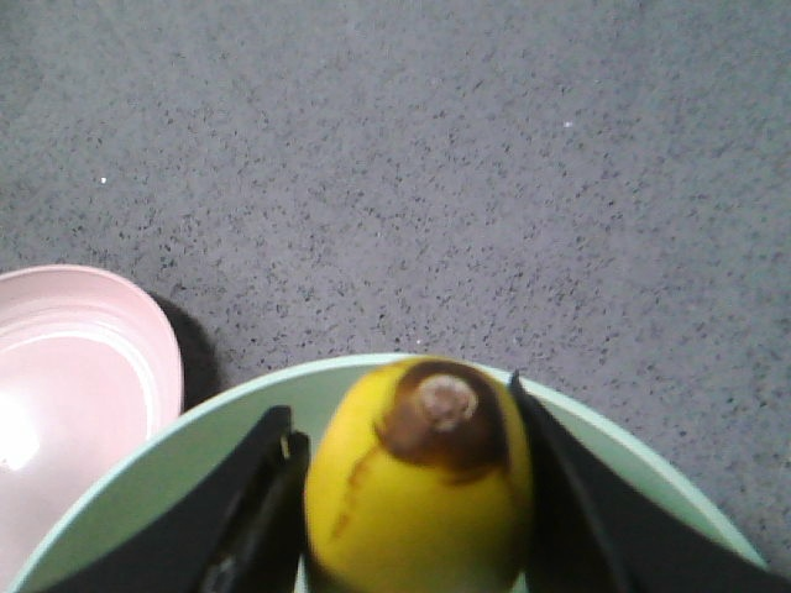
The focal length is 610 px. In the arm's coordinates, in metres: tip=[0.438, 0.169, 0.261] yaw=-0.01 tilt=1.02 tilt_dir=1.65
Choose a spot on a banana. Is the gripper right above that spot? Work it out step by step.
Banana: at (414, 531)
Spot straight below the gripper: (407, 449)
Gap right in the picture ~ 0.004 m
Gap up in the picture ~ -0.023 m
Picture right, in the arm's axes = (cos(yaw), sin(yaw)) = (cos(-0.01), sin(-0.01)) = (1.000, -0.010)
Picture up, in the arm's axes = (-sin(yaw), cos(yaw)) = (0.010, 1.000)
Move = gap right * picture right + gap up * picture up = 0.004 * (1.000, -0.010) + (-0.023) * (0.010, 1.000) = (0.004, -0.023) m
Target = tip + move = (0.438, 0.169) + (0.004, -0.023) = (0.442, 0.146) m
Distance to move = sqrt(0.004**2 + (-0.023)**2) = 0.023 m
Lined up (within 0.02 m)? 0.023 >= 0.02, so no
